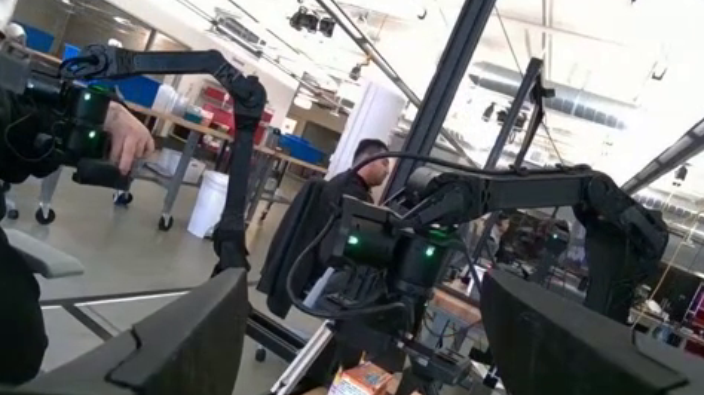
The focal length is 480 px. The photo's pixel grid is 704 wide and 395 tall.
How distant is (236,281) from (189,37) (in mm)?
5750

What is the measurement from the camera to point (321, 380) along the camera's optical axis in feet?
2.479

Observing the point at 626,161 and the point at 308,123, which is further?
the point at 308,123

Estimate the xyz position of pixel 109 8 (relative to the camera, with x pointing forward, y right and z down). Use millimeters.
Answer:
(4898, -2525, -1967)

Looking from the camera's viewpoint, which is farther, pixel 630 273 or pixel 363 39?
pixel 363 39

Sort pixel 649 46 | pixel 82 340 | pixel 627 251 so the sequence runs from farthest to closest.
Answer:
1. pixel 649 46
2. pixel 82 340
3. pixel 627 251

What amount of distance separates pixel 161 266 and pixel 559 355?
144.86 inches

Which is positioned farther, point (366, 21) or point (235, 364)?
point (366, 21)

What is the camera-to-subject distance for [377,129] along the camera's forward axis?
4.334 metres

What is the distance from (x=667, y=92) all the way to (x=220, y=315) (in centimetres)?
501.9

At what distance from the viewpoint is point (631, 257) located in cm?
57.5

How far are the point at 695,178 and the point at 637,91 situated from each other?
41.85 inches

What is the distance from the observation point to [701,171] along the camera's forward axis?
4652mm

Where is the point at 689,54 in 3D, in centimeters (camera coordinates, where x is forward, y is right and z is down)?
(364.0, 243.9, -103.4)

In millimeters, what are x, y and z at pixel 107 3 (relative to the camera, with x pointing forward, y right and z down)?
(4873, -2528, -2003)

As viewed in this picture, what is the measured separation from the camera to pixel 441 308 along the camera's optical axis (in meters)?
1.937

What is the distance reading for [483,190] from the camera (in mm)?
523

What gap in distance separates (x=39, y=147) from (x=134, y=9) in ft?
17.180

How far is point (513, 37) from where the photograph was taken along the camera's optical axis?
4.494 metres

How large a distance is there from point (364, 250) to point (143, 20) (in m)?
5.409

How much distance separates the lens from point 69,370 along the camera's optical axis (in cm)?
6.0

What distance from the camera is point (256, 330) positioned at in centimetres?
82.2

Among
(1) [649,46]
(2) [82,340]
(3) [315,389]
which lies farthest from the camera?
(1) [649,46]
